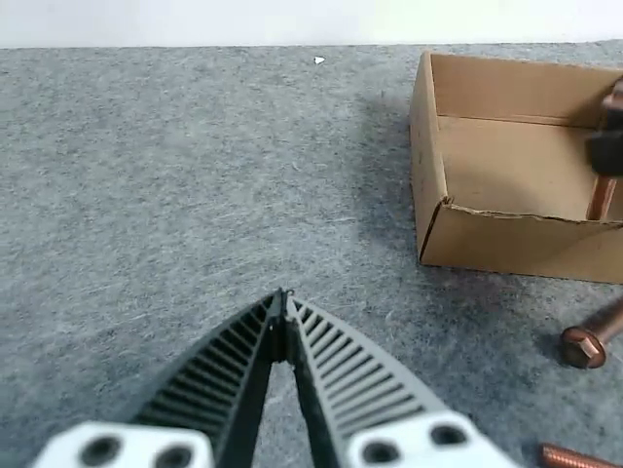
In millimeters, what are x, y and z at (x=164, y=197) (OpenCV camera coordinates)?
(-93, -23, 280)

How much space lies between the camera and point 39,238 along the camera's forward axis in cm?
25.5

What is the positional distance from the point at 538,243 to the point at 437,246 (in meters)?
0.049

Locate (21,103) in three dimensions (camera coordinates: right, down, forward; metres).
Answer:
(-0.229, -0.103, 0.347)

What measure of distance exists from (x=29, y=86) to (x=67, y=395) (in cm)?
28.6

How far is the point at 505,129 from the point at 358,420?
31.4 cm

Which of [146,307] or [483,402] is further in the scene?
[146,307]

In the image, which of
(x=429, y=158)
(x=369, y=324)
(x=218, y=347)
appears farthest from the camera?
(x=429, y=158)

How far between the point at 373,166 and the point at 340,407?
24.0 centimetres

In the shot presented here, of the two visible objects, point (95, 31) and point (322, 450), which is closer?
point (322, 450)

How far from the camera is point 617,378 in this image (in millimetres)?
207

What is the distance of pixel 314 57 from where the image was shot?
412 millimetres

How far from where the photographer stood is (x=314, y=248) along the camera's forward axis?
0.840 feet

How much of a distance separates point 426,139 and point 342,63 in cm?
18.2

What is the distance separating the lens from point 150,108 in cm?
34.7

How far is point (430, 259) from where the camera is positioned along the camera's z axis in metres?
0.245

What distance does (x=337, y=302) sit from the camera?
231 mm

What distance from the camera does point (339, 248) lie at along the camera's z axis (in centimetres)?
25.6

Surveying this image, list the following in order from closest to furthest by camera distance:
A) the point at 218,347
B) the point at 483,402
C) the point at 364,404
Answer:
the point at 364,404
the point at 218,347
the point at 483,402

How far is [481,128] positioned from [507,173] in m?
0.052

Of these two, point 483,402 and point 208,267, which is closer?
point 483,402

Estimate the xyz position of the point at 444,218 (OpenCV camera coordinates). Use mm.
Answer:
(66, -8, 218)

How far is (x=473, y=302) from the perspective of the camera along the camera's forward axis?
9.20 inches
